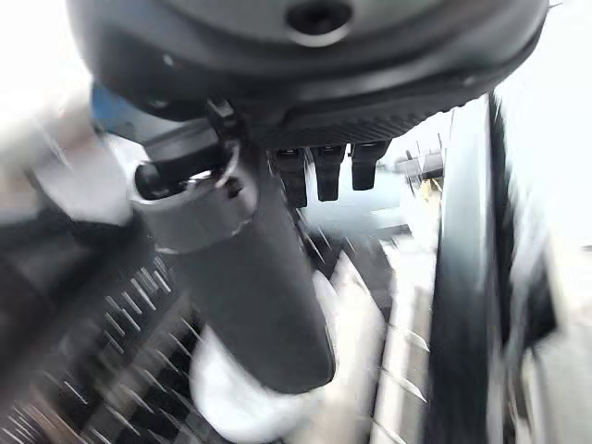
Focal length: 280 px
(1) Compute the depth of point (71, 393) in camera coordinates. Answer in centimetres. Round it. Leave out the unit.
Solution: 21
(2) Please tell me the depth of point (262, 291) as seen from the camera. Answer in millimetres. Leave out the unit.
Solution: 69
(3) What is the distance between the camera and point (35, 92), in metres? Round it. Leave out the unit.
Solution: 0.20
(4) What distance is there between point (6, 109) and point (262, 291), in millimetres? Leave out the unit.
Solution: 245
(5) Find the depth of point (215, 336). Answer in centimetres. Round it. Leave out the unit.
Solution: 8
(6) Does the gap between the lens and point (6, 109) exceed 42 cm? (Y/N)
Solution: N
